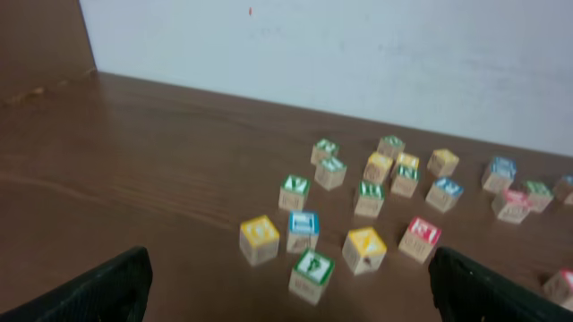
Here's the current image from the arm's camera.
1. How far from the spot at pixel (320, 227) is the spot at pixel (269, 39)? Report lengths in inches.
14.9 inches.
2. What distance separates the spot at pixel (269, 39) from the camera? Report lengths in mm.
549 millimetres.
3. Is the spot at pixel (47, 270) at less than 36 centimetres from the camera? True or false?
True.
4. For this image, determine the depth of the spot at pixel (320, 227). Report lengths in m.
0.339 metres.
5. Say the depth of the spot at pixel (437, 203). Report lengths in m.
0.389 metres.
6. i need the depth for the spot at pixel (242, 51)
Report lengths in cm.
57.1 centimetres.
